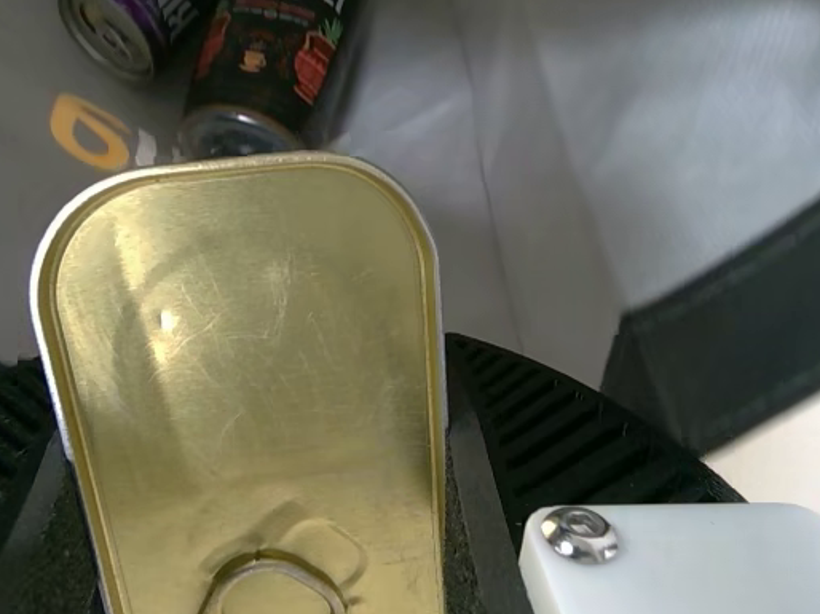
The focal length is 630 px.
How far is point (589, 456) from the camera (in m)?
0.082
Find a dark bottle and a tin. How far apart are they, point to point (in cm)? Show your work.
Dark bottle: pixel (273, 42), depth ≈ 27.4 cm
Tin: pixel (252, 389), depth ≈ 9.1 cm
Offset in the image plane ≈ 12.9 cm
Depth offset = 27.4 - 9.1 = 18.3 cm
Total distance = √(offset in the image plane² + depth offset²) = √(12.9² + 18.3²) = 22.4 cm
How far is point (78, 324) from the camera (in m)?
0.087
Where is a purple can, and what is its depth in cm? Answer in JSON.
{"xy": [117, 10], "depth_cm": 28.2}
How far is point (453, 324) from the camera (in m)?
0.288
